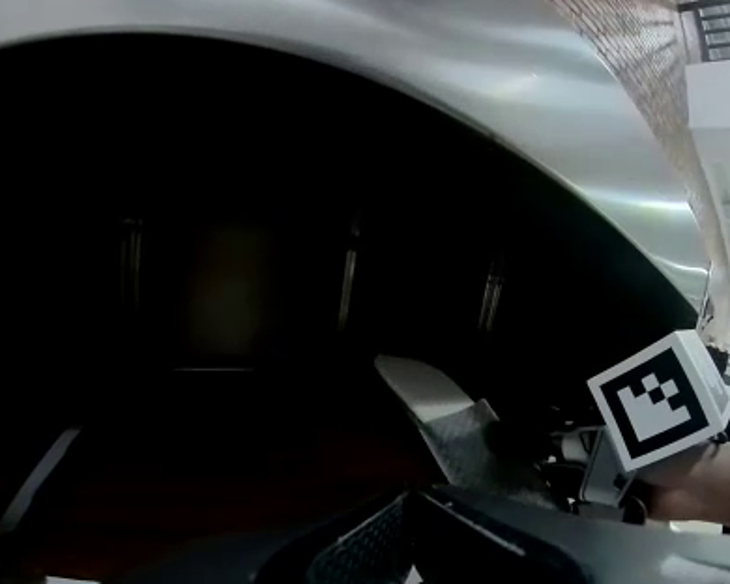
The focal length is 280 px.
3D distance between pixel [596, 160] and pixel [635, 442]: 15.5 centimeters.
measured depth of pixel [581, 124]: 9.4 centimeters.
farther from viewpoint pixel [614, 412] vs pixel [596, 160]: Pixel [614, 412].
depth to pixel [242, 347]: 47.4 centimeters.
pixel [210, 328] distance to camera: 45.5 centimeters.
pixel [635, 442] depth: 10.4 centimeters.
